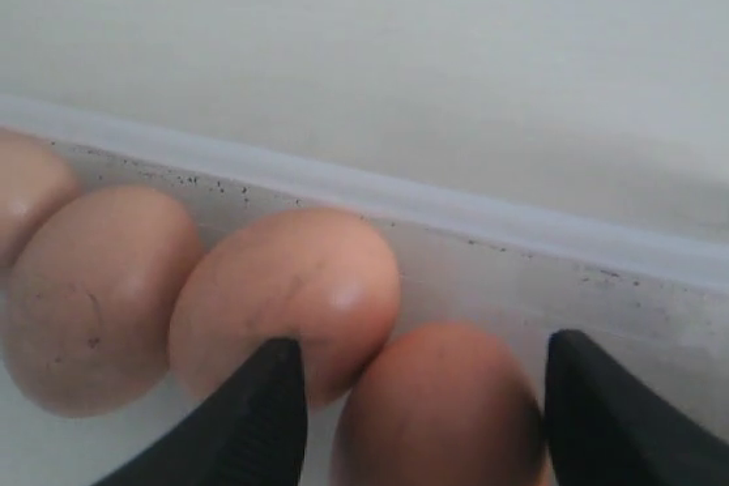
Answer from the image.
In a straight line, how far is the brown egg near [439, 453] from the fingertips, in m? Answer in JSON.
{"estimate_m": 0.016}
